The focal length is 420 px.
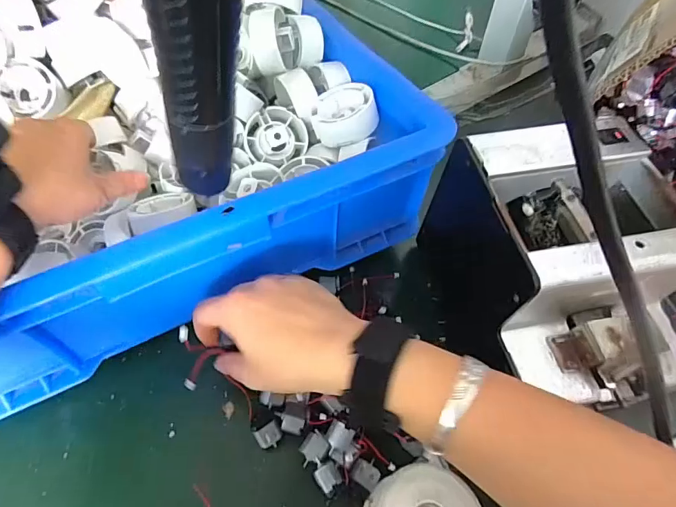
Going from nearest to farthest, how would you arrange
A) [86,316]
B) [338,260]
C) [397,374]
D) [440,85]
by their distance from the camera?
[397,374] → [86,316] → [338,260] → [440,85]

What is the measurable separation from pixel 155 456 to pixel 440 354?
9.13 inches

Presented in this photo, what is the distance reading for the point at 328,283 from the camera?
0.380 m

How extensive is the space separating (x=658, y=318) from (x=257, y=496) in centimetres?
31.0

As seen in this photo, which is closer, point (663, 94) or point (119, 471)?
point (119, 471)

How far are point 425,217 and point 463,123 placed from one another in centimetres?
18.9

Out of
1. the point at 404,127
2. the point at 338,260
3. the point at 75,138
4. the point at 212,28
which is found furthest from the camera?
the point at 338,260

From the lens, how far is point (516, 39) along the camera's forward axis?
1.709 feet

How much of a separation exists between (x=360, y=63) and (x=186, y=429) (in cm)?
34.1

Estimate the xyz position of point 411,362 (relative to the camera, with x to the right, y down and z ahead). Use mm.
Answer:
(37, 56, 221)

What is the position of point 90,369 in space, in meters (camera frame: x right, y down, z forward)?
(-0.190, 0.090, 0.307)

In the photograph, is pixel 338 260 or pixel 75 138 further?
pixel 338 260

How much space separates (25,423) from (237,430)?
6.23 inches

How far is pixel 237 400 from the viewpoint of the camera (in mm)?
332

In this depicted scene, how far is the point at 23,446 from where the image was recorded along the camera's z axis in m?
0.288

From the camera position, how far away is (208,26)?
0.524 ft

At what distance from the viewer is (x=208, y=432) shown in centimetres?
32.1

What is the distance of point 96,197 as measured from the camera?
0.874 feet

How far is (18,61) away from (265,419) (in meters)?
0.360

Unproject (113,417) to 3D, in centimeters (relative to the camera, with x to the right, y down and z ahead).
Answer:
(-17.8, 13.0, 31.7)

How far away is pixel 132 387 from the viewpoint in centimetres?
33.0

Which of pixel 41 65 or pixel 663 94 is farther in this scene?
pixel 663 94

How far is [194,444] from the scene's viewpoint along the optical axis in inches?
12.43
